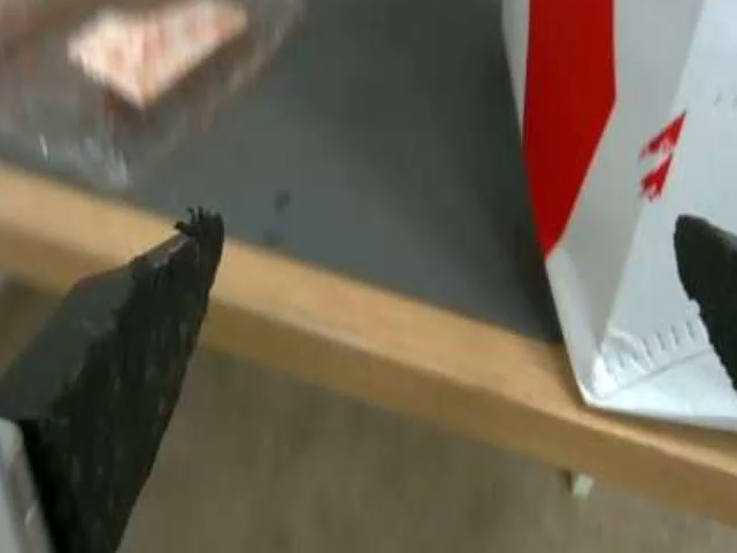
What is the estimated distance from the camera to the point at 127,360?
92mm

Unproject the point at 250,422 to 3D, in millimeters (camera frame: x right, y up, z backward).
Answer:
(-226, -209, -1111)

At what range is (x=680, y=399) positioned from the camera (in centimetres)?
21.8

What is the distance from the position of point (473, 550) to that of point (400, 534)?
0.444ft

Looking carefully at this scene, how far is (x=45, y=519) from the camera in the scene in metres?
0.08

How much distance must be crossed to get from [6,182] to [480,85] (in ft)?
0.90

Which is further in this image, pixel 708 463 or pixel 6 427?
pixel 708 463

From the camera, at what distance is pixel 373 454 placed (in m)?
1.11

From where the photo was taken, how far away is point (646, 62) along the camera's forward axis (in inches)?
6.77

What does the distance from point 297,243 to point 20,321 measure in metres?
1.12

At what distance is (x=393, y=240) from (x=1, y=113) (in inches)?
8.00

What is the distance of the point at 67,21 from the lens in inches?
13.77

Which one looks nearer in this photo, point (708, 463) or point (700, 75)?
point (700, 75)

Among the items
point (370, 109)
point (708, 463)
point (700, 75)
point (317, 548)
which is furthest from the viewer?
point (317, 548)

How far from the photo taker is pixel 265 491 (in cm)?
103.8

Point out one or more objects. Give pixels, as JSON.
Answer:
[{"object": "clear hinged tray", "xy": [76, 62]}]

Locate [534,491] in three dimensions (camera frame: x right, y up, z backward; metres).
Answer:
(0.331, -0.321, -1.113)

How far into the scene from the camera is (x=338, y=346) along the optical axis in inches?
9.32
